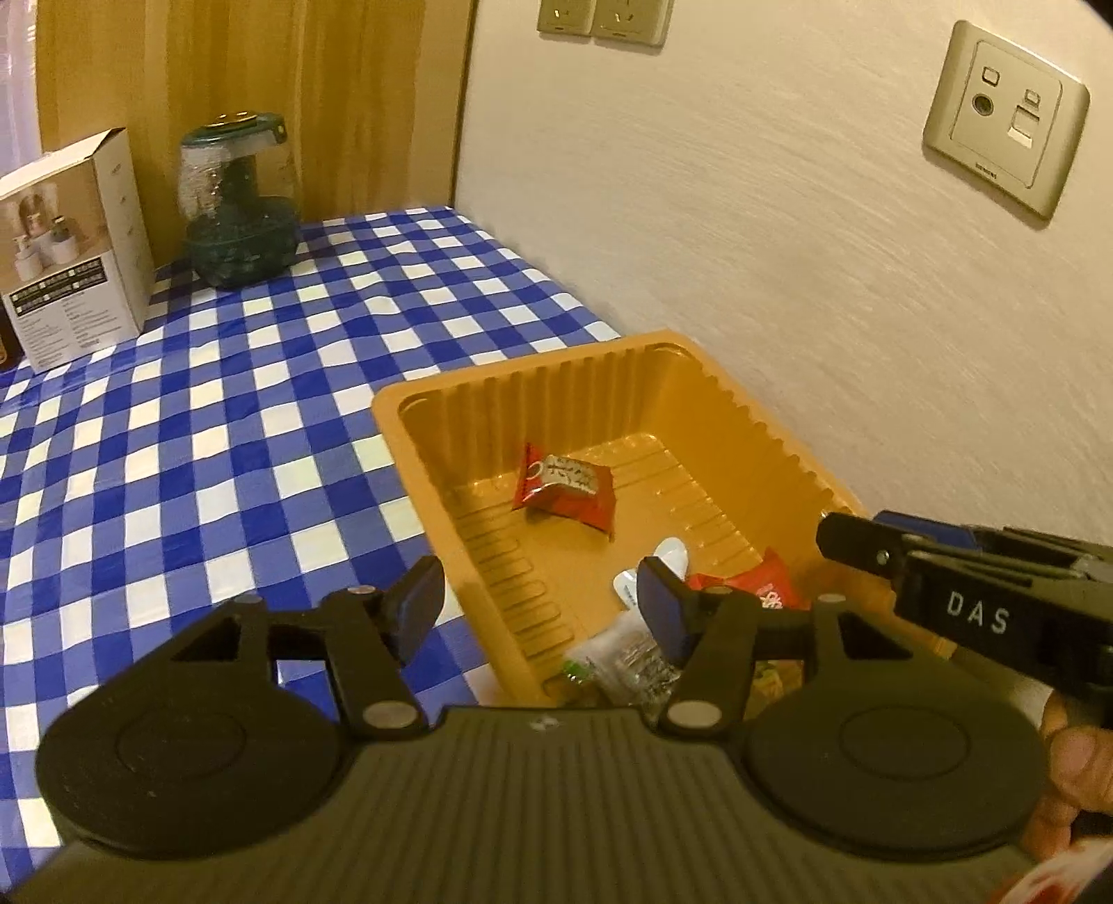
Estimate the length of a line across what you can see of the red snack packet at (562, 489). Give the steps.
True size ≈ 5.8 cm
Edges: (521, 478), (615, 503)
Apparent size = sqrt((615 - 521)^2 + (503 - 478)^2) = 97 px
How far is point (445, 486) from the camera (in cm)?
29.7
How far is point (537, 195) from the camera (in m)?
0.499
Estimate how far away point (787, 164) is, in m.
0.272
